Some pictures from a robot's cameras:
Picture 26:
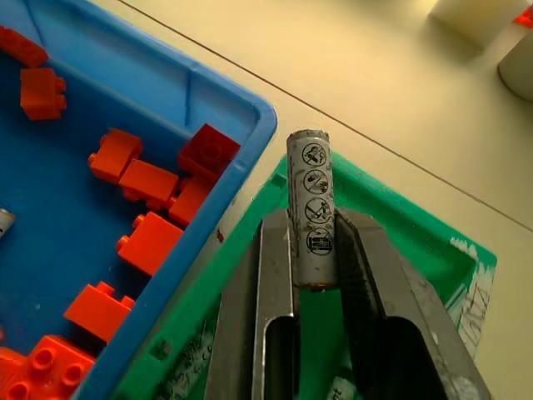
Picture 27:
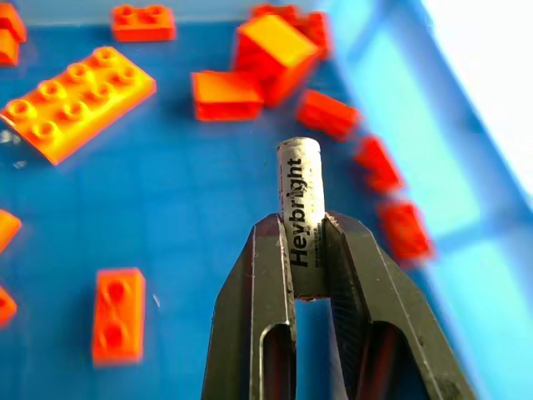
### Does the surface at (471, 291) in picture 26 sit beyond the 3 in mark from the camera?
Yes.

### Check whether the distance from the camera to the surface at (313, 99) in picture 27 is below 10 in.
Yes.

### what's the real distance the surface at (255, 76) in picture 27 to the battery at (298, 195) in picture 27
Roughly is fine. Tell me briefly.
They're about 4 in apart.

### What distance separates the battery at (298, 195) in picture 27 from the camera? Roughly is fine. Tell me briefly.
It's about 4 in away.

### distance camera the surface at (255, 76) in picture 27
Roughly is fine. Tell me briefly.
7 in or so.

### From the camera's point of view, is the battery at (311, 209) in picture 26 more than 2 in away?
Yes.

